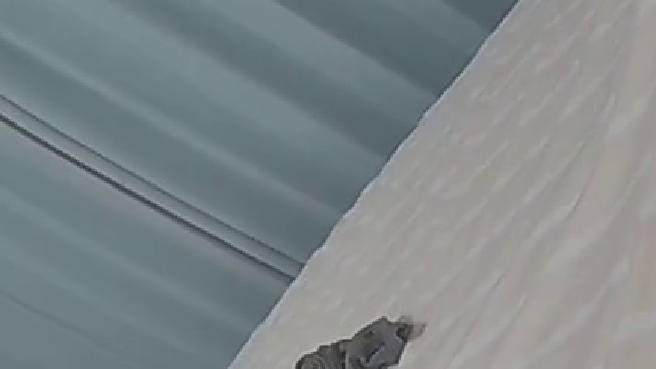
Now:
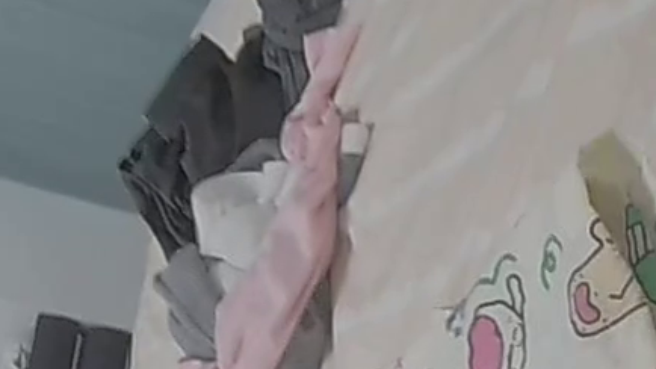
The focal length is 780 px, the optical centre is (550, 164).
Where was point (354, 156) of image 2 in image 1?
out of view
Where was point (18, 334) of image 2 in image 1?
out of view
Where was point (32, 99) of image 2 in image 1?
out of view
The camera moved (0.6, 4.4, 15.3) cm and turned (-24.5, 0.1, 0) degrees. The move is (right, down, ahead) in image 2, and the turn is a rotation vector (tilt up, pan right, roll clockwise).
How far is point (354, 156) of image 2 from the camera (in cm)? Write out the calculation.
In image 1: out of view, so can't triangulate
Estimated depth: about 61.2 cm
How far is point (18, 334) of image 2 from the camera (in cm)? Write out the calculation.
In image 1: out of view, so can't triangulate
Estimated depth: about 227.9 cm
